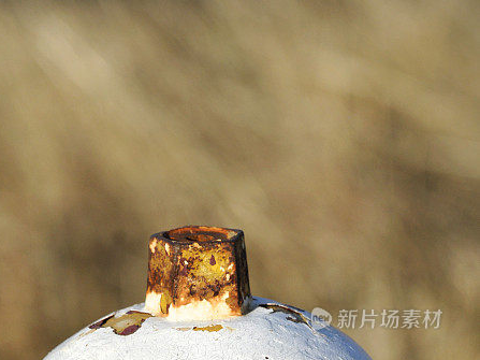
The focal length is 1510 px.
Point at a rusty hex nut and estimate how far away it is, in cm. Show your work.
Position in the image: (198, 273)
Edge pixels: (147, 277), (247, 270)
Size in pixels = √((247 - 147)² + (277 - 270)²) = 100 px
Actual size ≈ 4.0 cm
Depth = focal length · actual size / size in pixels = 1510 · 4.0 / 100 = 60.4 cm
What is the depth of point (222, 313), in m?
0.602
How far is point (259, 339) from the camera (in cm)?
58.5
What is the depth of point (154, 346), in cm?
58.3
